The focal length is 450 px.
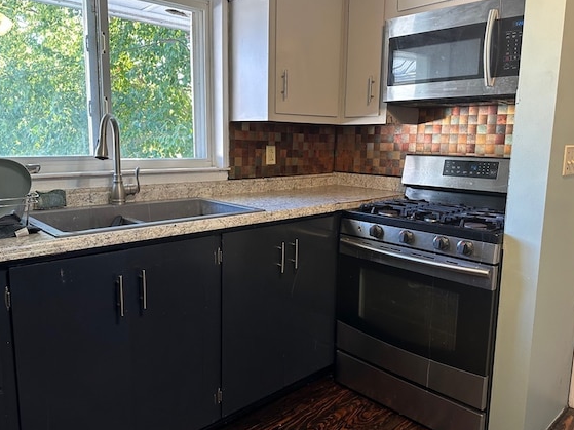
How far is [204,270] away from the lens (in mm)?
1679

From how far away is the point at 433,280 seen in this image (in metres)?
1.84

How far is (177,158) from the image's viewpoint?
7.66 ft

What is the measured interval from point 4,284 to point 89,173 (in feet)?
2.76

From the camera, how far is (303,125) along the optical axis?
2768 mm

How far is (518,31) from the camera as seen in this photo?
181 centimetres

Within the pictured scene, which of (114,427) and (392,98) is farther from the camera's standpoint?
(392,98)

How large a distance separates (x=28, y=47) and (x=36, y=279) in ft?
3.56

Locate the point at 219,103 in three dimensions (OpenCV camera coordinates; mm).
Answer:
(-360, -596, 2398)

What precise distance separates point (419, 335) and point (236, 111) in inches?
56.1

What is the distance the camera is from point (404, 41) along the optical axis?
7.24 ft

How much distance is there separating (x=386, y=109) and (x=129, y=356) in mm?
1701

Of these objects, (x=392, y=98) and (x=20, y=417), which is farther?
(x=392, y=98)

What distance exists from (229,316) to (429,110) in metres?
1.56

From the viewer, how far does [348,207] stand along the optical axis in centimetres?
217

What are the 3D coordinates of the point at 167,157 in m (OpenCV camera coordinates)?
(-0.61, -0.30, 2.32)

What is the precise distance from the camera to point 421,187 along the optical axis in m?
2.43

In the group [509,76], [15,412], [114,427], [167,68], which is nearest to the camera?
[15,412]

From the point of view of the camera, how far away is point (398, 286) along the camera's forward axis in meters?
1.97

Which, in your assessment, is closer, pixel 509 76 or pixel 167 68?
pixel 509 76

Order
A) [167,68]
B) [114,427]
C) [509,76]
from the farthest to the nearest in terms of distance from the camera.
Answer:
[167,68]
[509,76]
[114,427]

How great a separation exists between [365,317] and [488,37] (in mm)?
1339

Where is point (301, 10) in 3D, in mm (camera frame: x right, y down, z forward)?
(73, -1035, 2271)
